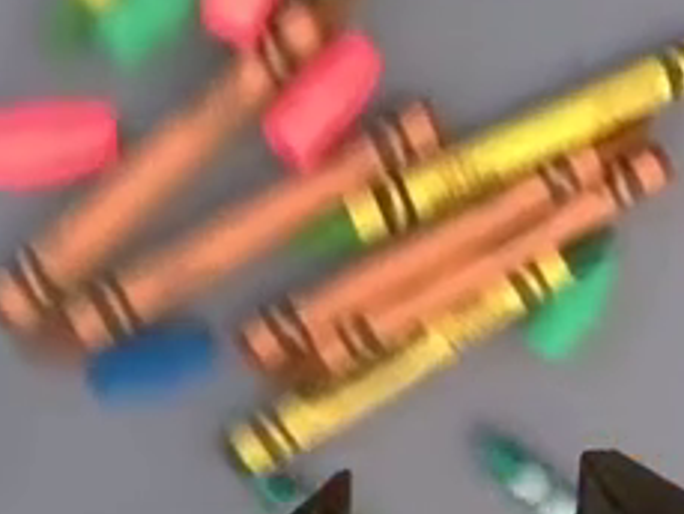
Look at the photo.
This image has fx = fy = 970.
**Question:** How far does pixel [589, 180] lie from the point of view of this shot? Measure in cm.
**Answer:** 19.4 cm.

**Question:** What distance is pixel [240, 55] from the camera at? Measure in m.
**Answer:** 0.182 m.

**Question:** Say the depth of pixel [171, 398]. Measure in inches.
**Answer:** 8.1 in.

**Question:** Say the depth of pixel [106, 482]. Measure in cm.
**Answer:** 20.9 cm.

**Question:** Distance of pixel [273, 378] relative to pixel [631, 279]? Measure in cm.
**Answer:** 8.2 cm.

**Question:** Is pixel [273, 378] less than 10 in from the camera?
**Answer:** Yes.

